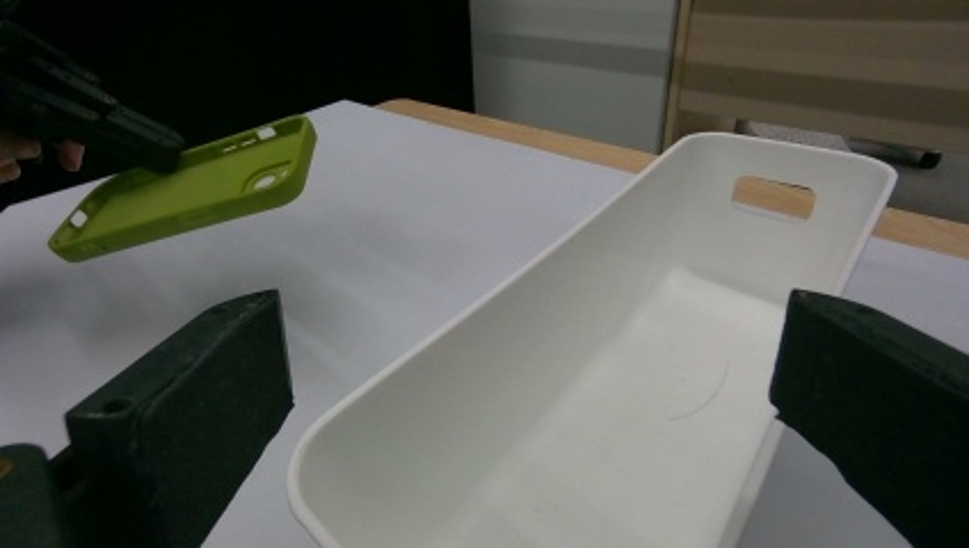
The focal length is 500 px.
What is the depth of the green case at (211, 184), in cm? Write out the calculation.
Physical span ≈ 15.6 cm
Opposite edges: (53, 236), (312, 152)
Apparent span = √((312 - 53)² + (236 - 152)²) = 272 px
Distance = focal length · physical span / apparent span = 500 · 15.6 / 272 = 28.7 cm
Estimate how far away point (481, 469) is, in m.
0.211
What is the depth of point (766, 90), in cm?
131.6
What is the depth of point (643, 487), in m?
0.209
